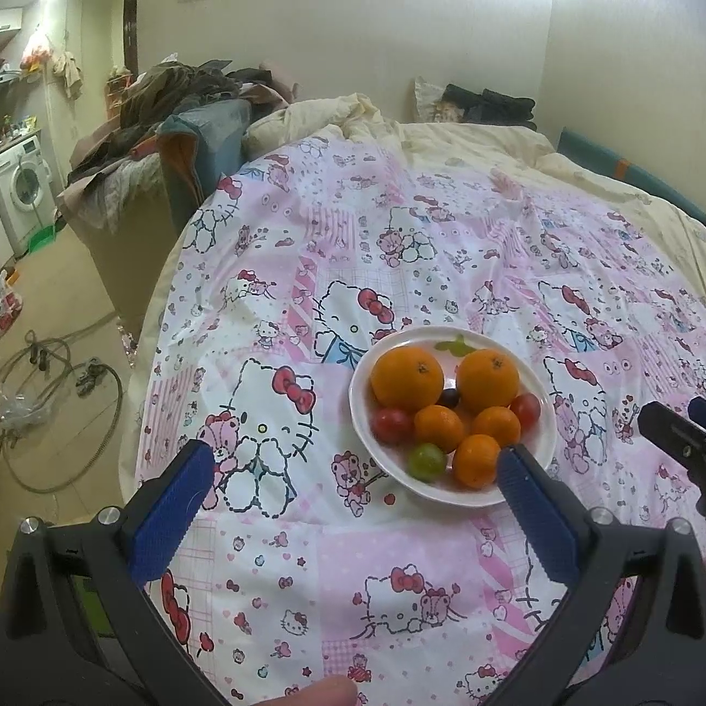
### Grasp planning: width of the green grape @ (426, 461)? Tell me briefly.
Probably around 0.029 m.

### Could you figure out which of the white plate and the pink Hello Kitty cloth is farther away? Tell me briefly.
The white plate is the more distant one.

